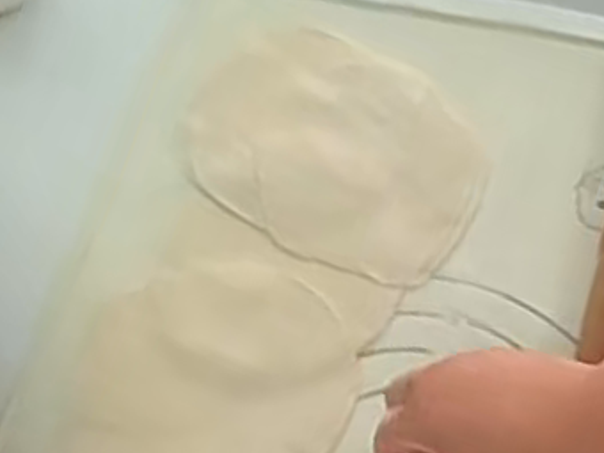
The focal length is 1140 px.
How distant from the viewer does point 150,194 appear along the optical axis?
2.530 feet

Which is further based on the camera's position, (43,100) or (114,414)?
(43,100)

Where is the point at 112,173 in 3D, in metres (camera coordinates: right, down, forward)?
(-0.130, -0.037, 0.785)

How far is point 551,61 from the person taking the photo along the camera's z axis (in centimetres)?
79.5

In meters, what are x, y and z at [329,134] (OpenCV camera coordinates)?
(0.019, -0.062, 0.769)

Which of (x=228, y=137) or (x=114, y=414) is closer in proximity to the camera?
(x=114, y=414)

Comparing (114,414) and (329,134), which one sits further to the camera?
(329,134)

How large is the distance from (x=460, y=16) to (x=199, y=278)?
0.885 ft

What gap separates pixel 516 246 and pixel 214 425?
0.733 feet

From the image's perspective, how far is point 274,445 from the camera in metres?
0.685

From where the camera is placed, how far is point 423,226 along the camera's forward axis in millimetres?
737

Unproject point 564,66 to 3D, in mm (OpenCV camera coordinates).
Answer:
(183, -112, 793)

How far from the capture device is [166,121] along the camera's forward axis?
2.621 feet

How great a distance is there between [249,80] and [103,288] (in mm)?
182

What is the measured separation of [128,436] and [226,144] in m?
0.209

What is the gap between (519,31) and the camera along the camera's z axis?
0.804m

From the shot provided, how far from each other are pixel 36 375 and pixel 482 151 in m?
0.323

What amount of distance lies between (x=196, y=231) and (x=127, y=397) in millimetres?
117

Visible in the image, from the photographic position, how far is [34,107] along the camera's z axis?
81.1 cm

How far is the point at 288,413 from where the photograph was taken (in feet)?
2.270

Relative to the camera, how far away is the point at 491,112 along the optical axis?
78.1cm
